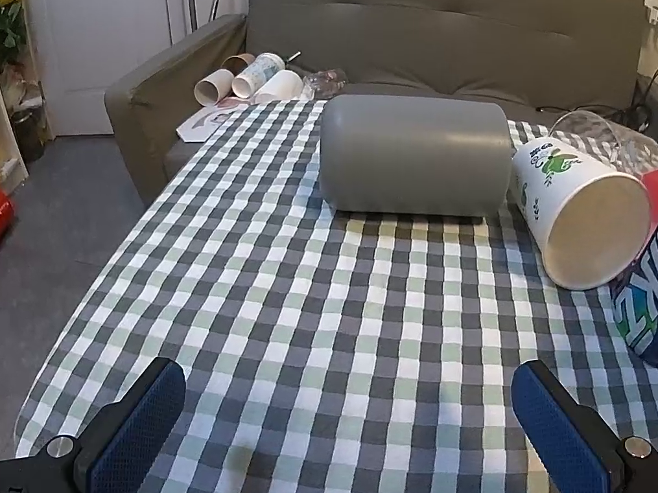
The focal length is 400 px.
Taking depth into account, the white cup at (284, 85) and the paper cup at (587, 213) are 0.83m apart.
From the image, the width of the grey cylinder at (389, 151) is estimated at 0.06m.
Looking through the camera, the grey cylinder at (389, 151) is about 0.20m away.
